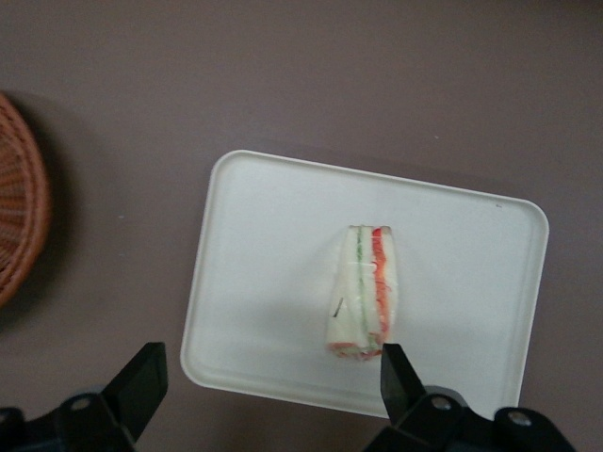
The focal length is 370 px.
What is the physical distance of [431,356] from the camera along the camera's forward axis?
0.405 m

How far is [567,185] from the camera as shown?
41.0 cm

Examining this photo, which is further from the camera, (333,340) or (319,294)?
(319,294)

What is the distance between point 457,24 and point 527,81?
102mm

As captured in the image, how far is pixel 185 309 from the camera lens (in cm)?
41.1

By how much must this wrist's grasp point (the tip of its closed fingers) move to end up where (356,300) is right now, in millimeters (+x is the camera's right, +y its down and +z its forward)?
(61, 13, 176)

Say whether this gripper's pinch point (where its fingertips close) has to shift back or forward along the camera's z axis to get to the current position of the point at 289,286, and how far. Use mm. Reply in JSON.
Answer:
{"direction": "forward", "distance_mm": 242}

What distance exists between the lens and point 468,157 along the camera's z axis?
41.0 cm

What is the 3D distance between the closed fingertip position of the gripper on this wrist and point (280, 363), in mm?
260

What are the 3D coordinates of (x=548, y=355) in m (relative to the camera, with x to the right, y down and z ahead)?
(0.275, 0.140, 0.408)

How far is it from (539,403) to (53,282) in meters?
0.563

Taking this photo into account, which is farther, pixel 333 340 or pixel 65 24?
pixel 65 24

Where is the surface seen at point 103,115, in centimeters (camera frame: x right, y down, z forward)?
(-22.8, -13.1, 41.3)

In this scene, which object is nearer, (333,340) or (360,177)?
(333,340)

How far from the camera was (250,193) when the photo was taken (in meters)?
0.406

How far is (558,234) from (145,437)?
0.518m

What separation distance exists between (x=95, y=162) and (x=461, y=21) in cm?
44.5

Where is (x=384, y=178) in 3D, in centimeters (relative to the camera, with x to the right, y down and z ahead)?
(9.0, -5.8, 40.7)

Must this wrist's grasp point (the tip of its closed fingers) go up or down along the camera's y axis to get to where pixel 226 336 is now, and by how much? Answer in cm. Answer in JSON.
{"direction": "down", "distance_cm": 6.5}

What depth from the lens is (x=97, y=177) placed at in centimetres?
41.1

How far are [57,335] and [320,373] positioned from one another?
0.980ft

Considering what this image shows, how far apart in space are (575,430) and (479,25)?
0.467 meters

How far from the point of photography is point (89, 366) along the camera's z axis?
0.410 metres

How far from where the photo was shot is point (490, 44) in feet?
1.352

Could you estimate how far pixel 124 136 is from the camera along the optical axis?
412mm
